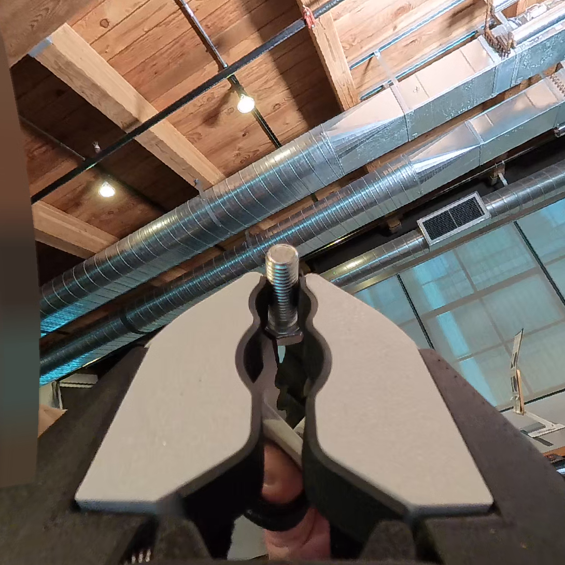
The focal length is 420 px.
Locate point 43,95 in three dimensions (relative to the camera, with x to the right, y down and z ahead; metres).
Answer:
(-1.456, -1.123, 2.602)

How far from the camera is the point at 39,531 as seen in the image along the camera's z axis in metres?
0.058

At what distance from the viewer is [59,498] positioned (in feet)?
0.206

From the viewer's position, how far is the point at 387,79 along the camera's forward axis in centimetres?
341.3

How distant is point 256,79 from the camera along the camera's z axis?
303.5 cm

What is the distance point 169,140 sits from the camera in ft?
9.765

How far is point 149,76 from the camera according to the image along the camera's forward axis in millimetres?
2768

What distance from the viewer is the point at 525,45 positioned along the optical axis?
2693 mm

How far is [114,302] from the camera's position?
4505 mm

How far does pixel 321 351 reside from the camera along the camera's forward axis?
96 millimetres

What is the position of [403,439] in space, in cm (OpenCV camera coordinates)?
(2.1, 2.8, 7.3)

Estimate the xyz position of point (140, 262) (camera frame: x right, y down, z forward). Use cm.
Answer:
(-117.8, -14.6, 344.4)
